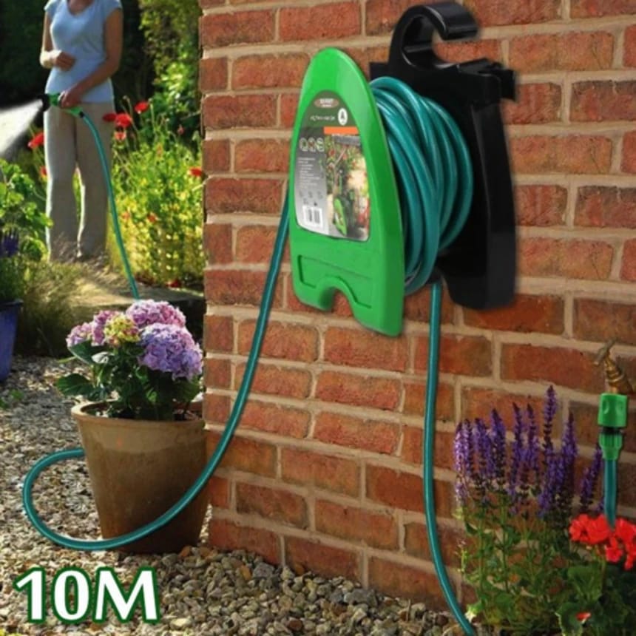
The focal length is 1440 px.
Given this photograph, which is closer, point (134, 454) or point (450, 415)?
point (450, 415)

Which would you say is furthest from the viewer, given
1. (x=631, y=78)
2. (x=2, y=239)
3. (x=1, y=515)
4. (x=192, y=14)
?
(x=192, y=14)

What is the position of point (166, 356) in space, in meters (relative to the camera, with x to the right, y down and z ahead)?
(-0.37, 0.10, 3.54)

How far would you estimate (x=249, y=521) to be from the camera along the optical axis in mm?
3447

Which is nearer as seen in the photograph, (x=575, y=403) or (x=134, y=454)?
(x=575, y=403)

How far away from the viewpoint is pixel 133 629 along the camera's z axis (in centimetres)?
316

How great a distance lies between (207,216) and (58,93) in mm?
4072

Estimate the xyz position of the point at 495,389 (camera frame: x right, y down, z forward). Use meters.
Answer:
(0.36, 0.14, 2.89)

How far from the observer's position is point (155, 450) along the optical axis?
138 inches

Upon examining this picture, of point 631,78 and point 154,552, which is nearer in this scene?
point 631,78

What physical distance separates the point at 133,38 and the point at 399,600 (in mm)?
11579

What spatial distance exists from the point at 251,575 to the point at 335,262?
0.96 m

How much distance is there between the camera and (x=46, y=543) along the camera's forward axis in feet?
12.1

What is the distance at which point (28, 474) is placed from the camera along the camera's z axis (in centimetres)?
379

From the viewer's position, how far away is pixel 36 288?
6203mm

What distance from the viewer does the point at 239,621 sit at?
3.14 m

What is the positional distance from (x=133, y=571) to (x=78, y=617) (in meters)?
0.26

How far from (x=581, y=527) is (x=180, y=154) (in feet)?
21.6

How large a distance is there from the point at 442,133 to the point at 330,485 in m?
0.95

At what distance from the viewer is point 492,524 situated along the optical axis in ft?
9.35

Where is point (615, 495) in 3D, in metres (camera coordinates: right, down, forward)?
(0.54, 0.32, 2.61)

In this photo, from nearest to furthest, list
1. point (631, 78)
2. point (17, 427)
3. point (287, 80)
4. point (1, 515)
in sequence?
point (631, 78) < point (287, 80) < point (1, 515) < point (17, 427)

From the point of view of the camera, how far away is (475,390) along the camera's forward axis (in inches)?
115
